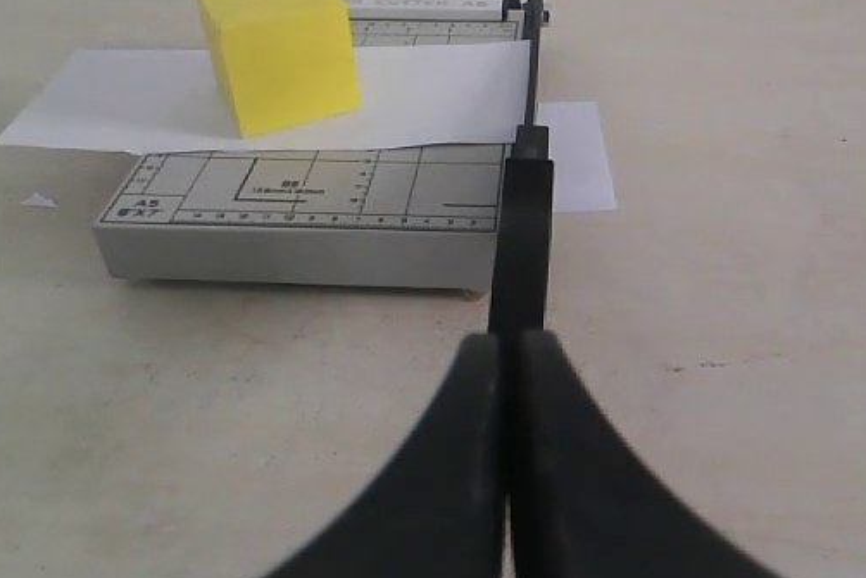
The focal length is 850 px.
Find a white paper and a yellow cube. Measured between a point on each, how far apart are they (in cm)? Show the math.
White paper: pixel (582, 185), depth ≈ 44.7 cm
Yellow cube: pixel (276, 25), depth ≈ 39.7 cm
Offset across the image ≈ 16.5 cm
Depth offset = 44.7 - 39.7 = 5.0 cm
Total distance = √(offset across the image² + depth offset²) = √(16.5² + 5.0²) = 17.2 cm
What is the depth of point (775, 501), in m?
0.297
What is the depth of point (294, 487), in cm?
30.5
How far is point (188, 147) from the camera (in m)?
0.415
